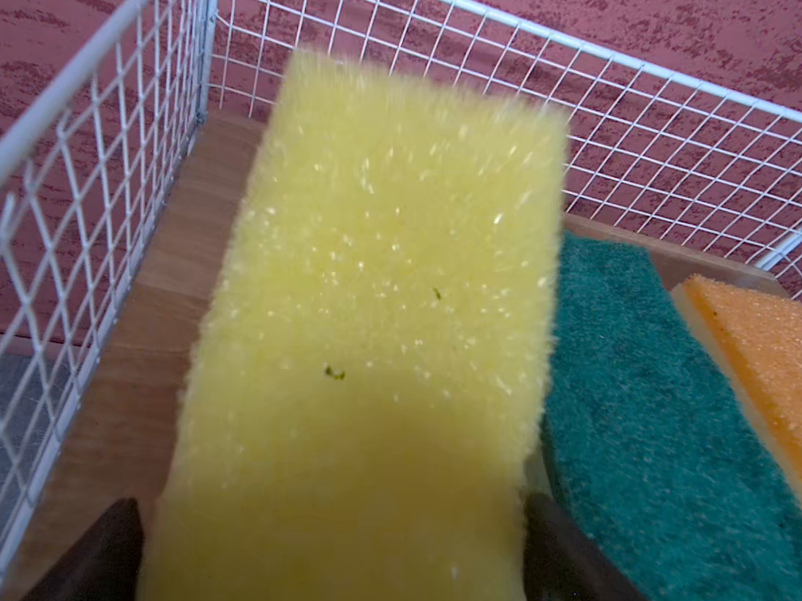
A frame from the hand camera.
To center the yellow sponge at (384, 277) on the tool axis, the gripper moves 12 millimeters right and 40 millimeters up.
The straight-line distance between the gripper tips and the green sponge at (642, 414) is 96 millimeters.
Projected onto the approach axis, the distance from the fingertips to the yellow sponge at (384, 277) comes to 21 millimeters.
